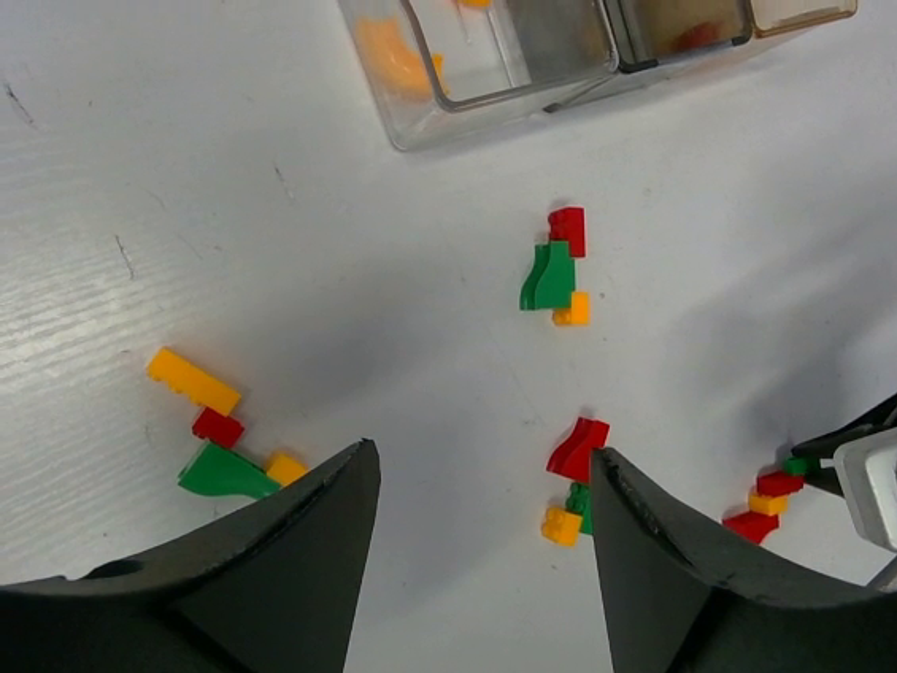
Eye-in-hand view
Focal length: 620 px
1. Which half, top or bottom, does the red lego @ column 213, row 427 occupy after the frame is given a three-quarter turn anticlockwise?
top
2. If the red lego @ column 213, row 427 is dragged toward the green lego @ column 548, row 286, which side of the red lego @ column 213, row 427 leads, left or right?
right
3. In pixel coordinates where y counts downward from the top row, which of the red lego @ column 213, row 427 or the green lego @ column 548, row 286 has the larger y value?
the red lego
